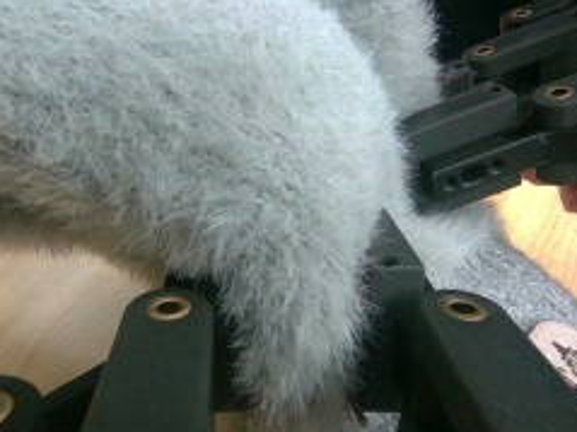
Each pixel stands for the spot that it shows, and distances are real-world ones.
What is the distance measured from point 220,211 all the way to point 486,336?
0.04 metres

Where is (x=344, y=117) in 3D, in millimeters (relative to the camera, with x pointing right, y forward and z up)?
(10, 100, 19)

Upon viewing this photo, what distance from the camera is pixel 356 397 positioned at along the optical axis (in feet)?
0.28

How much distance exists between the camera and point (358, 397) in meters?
0.08

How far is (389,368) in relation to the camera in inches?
3.29

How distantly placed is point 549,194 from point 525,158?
0.28 m

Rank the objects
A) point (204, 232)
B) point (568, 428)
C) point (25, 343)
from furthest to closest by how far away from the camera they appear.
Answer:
point (25, 343) > point (204, 232) > point (568, 428)

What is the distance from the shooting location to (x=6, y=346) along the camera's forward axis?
185mm

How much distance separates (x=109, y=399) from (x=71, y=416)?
0.042ft

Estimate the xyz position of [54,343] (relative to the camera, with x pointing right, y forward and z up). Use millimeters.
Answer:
(-90, 192, -49)

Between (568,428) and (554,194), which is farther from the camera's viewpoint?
(554,194)

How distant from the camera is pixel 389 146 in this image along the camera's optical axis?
97mm

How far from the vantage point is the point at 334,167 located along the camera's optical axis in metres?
0.09

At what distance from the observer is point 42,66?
83mm

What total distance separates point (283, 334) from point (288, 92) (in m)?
0.04

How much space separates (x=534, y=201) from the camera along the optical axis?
36.2 cm

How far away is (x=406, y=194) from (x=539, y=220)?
261mm

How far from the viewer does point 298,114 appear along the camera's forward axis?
0.09 metres

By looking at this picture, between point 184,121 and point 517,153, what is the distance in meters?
0.07

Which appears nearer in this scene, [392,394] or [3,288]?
[392,394]

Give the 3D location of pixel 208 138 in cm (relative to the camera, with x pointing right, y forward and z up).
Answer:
(-1.2, 8.0, 1.2)

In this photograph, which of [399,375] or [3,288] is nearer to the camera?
[399,375]

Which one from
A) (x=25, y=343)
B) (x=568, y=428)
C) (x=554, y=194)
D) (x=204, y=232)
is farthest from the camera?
(x=554, y=194)
